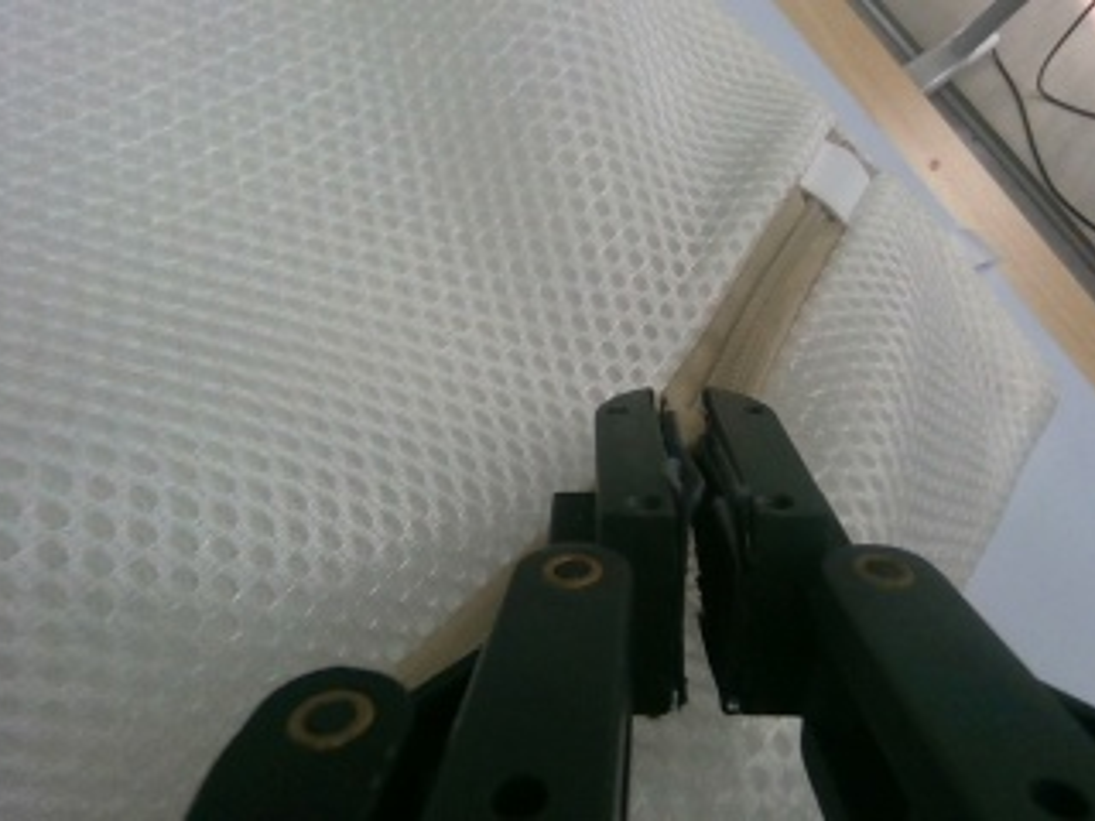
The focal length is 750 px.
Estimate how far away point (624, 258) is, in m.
0.118
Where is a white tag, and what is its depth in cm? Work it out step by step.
Location: (836, 169)
Endpoints: (808, 167), (863, 194)
Size in pixels = √((863 − 808)² + (194 − 167)²) = 61 px
Actual size ≈ 1.3 cm
Depth = focal length × actual size ÷ size in pixels = 750 × 1.3 ÷ 61 = 16.0 cm
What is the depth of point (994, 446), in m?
0.156
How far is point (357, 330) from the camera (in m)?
0.113
